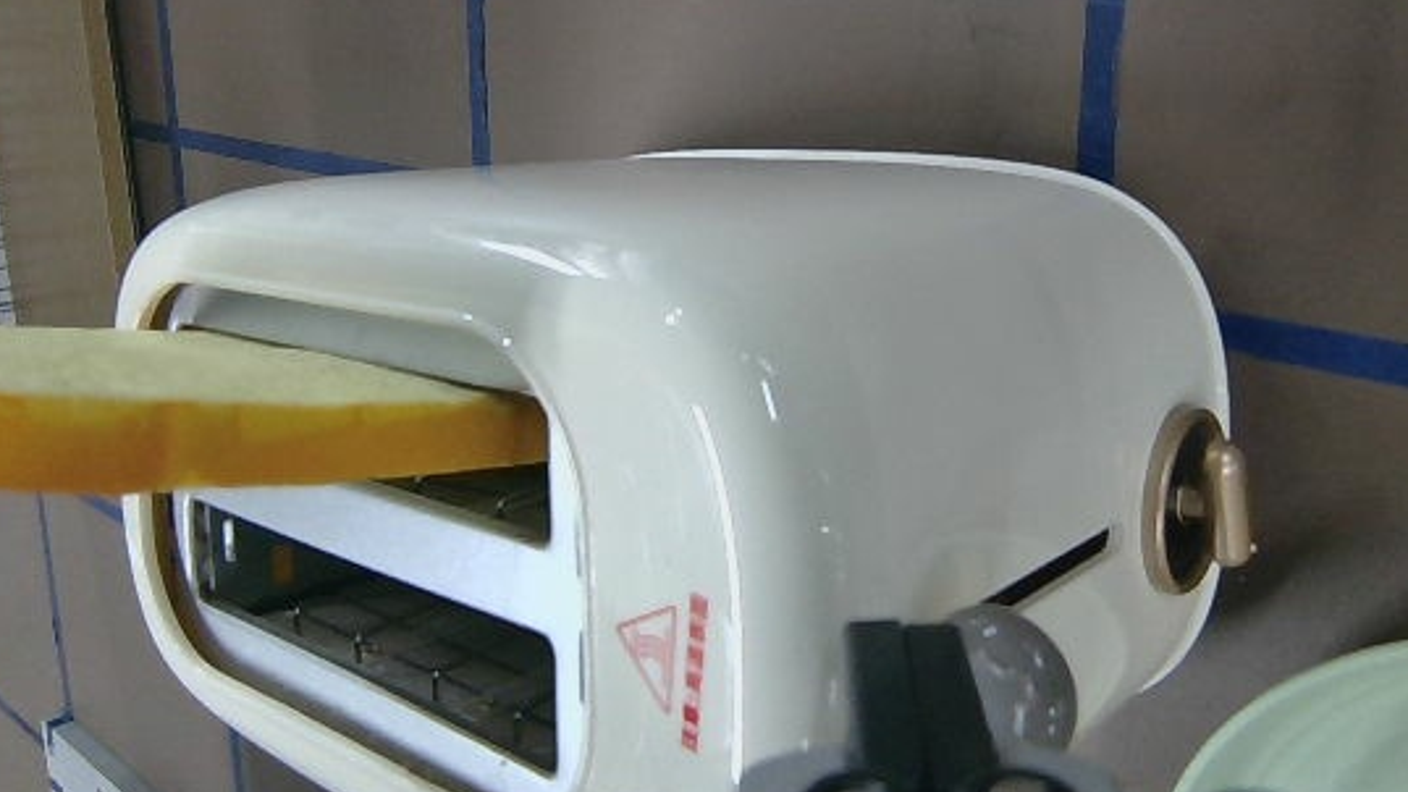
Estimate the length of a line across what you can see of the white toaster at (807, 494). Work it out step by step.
Real size ~ 25.4 cm
Edge pixels: (128, 549), (1236, 460)
Size in pixels = sqrt((1236 - 128)**2 + (549 - 460)**2) = 1112 px
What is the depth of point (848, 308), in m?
0.191
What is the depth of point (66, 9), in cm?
60.8
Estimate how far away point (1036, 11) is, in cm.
30.8
